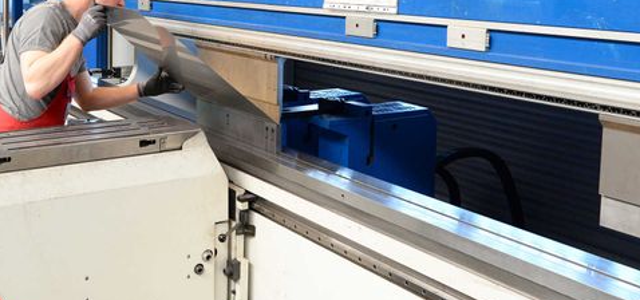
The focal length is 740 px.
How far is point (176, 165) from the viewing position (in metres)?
1.95

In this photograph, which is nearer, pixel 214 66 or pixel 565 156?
pixel 214 66

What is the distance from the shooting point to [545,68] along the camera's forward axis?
1.17m

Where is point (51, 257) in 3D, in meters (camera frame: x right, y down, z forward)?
(-0.64, 0.26, 1.77)

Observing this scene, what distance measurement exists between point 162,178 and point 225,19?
463mm

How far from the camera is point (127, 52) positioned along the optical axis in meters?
3.12

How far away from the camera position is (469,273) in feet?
4.44

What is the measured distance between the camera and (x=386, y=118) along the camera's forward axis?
7.48ft

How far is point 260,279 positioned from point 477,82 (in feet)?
3.15

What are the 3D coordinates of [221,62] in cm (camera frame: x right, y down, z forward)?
(-28, -25, 208)

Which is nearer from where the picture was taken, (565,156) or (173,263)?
(173,263)

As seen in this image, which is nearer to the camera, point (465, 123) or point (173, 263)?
point (173, 263)

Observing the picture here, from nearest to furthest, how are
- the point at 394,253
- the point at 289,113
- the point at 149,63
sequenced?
the point at 394,253 → the point at 289,113 → the point at 149,63

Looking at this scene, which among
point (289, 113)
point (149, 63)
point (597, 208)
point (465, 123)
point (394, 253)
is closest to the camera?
point (394, 253)

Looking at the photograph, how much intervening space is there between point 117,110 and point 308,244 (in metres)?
1.35

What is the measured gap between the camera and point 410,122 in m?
2.36

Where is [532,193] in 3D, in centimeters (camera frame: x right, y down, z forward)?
(115, 23, 407)

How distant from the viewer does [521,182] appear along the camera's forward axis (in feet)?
13.5

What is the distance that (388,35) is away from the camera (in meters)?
1.48

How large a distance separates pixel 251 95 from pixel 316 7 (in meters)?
0.45

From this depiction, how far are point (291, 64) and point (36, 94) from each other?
308 centimetres

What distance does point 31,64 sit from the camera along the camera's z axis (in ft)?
7.27

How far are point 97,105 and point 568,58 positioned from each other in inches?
73.1
